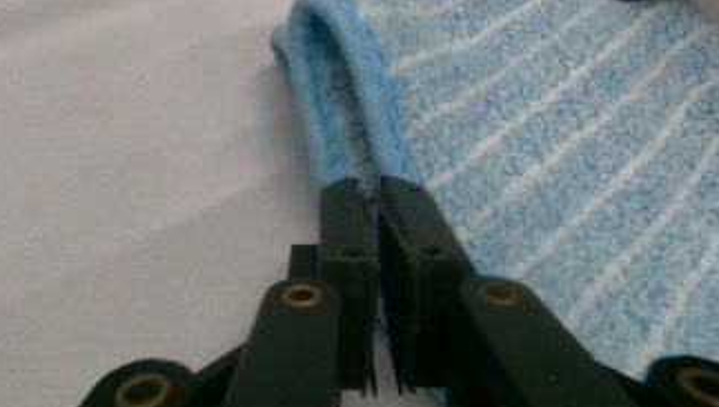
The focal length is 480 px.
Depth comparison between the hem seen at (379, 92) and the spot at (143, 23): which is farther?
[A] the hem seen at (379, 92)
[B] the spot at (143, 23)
[B]
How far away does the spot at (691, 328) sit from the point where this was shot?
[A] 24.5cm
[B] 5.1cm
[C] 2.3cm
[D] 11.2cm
[D]
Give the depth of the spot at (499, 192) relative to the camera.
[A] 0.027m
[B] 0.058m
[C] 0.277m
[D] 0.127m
[D]
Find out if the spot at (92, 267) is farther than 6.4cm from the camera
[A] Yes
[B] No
[A]
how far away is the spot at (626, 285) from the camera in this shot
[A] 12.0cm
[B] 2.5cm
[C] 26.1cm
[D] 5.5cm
[A]
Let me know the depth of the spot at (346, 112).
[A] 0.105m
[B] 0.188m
[A]
